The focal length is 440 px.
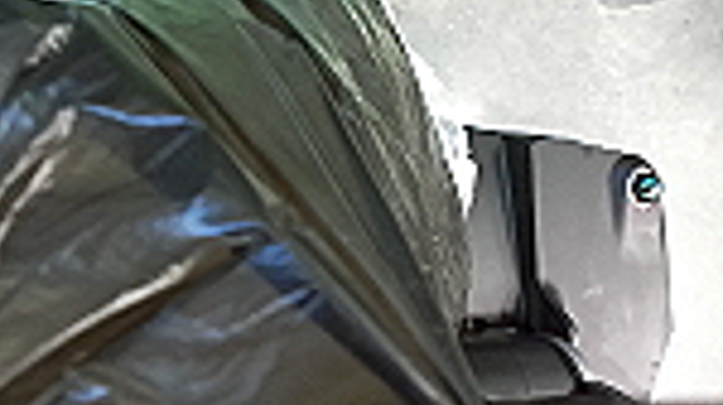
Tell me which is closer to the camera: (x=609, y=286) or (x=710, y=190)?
(x=609, y=286)

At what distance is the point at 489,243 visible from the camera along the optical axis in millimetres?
545

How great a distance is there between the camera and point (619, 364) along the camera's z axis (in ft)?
1.854

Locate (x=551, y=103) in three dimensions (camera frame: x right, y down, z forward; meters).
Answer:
(0.401, -0.209, 0.920)

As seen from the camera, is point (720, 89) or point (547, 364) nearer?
point (547, 364)

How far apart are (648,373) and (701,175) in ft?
2.253

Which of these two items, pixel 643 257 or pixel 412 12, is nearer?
pixel 643 257

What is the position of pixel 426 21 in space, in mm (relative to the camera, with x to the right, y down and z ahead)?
(123, -342, 830)

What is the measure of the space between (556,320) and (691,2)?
3.064 feet

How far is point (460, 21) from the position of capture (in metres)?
0.852

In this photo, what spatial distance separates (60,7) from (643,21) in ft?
3.823

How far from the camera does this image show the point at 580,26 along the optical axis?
0.938 m

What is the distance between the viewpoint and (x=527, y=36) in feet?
2.952

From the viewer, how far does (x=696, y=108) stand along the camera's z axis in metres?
1.024

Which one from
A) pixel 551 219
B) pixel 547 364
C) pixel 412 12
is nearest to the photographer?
pixel 547 364

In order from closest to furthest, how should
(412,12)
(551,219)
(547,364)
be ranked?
(547,364)
(551,219)
(412,12)

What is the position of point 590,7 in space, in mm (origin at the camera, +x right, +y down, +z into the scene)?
(494, -422, 942)

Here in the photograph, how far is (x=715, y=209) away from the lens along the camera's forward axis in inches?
41.38

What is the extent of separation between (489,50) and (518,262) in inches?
19.61

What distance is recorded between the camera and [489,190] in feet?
1.829

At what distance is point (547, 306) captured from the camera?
1.783 ft

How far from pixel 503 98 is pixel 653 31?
1.403 feet

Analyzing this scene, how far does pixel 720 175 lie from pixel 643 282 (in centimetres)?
68.0
